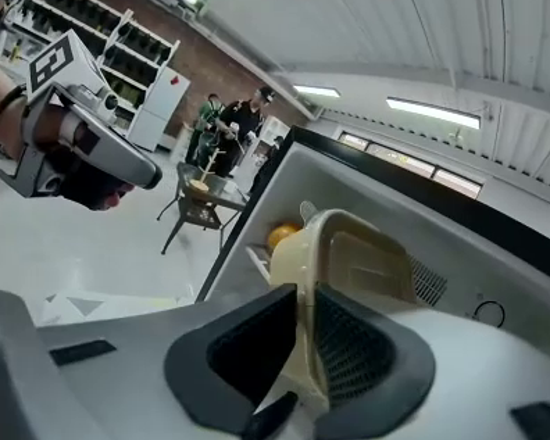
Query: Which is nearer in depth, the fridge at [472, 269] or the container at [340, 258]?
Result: the container
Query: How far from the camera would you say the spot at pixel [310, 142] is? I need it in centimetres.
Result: ~23.3 cm
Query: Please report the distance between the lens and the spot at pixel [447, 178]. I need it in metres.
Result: ~2.906 m
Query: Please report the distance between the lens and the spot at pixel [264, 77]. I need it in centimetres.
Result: ~364.7 cm
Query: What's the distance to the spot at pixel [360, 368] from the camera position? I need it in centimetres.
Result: ~7.6 cm
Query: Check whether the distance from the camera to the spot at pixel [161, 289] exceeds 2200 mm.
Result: no
